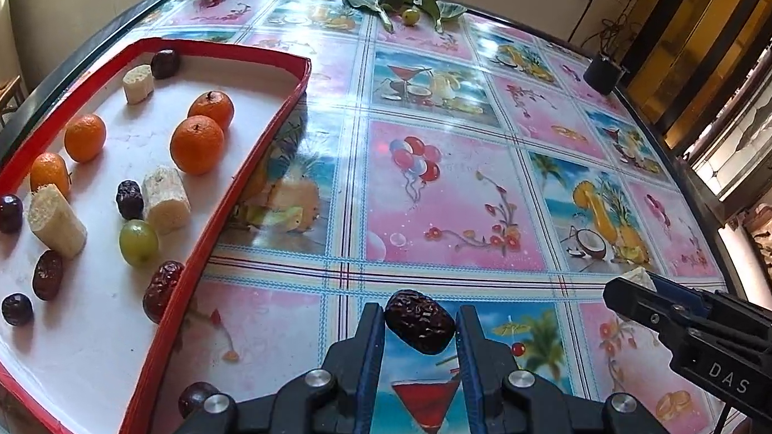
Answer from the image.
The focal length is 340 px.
> In the camera image, the grape at (137, 241) is absent from which side of the wrinkled date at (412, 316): right or left?
right
> If the grape at (137, 241) were in the middle of the frame, which direction, right or left, would the camera turn to put the wrinkled date there instead?
right
